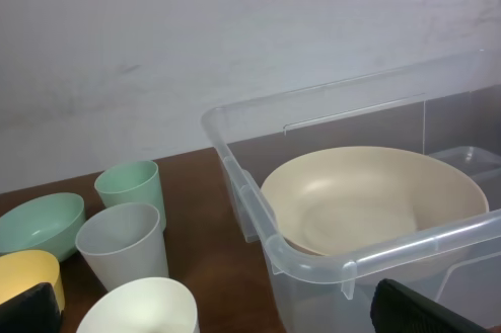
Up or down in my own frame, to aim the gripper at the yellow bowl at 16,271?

down

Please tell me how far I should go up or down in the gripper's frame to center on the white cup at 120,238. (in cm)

down: 12.4

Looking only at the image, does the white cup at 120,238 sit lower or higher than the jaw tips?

higher

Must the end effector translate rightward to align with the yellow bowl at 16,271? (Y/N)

N

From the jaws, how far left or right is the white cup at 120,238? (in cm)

left: 10.0

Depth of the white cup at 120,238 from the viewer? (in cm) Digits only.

33.3

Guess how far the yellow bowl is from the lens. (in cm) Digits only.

34.0

